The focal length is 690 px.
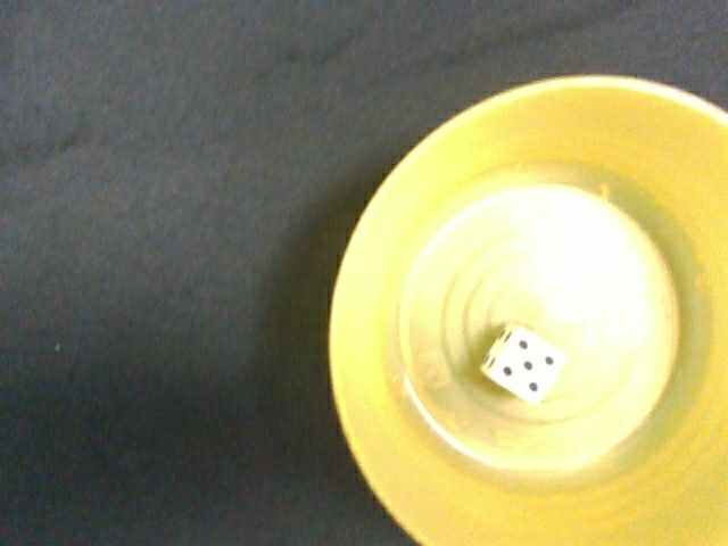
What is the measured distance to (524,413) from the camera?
21.0 cm

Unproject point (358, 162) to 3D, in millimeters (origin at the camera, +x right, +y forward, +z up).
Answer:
(-2, 211, 34)

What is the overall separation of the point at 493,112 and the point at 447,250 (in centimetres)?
5.4

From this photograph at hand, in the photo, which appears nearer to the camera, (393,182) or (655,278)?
(393,182)

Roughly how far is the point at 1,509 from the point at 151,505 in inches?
1.80

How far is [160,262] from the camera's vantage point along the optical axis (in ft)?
0.693

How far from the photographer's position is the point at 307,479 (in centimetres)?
21.1

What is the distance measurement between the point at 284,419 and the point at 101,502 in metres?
0.060

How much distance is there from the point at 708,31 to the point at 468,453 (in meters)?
0.147

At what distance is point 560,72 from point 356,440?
126 millimetres

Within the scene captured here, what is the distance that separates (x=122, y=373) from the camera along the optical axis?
8.32 inches

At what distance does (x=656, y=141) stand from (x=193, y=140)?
131 mm

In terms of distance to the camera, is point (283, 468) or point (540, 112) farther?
point (283, 468)

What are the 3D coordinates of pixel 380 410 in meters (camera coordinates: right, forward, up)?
(0.004, 0.194, -0.038)

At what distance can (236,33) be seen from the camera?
21.2 centimetres

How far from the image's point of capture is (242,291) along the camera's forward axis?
211 millimetres

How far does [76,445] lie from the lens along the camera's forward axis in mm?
211

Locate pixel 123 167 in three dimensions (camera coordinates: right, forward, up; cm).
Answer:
(-7.4, 21.2, 3.2)

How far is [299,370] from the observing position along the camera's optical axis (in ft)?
0.692

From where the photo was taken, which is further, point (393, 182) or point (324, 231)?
point (324, 231)

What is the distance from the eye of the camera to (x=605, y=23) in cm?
21.1
